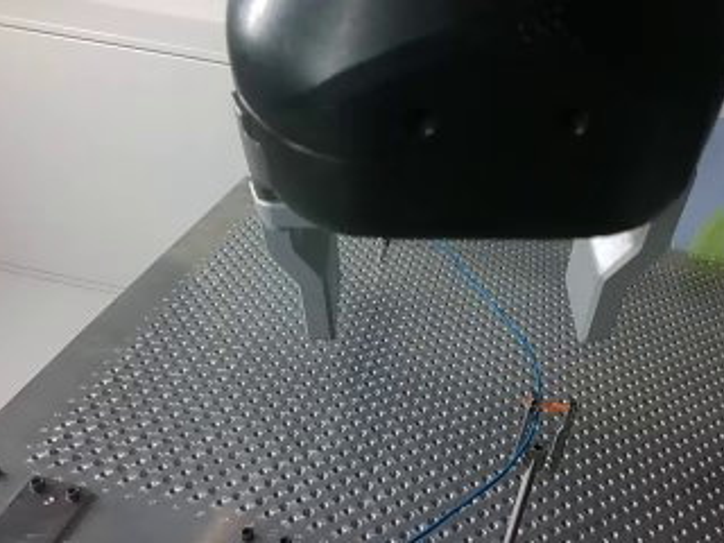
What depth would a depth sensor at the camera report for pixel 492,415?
26.5 inches
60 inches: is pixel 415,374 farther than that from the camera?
nope
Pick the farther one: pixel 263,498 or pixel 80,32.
pixel 80,32
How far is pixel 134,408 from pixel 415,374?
10.8 inches
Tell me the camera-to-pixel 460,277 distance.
35.5 inches
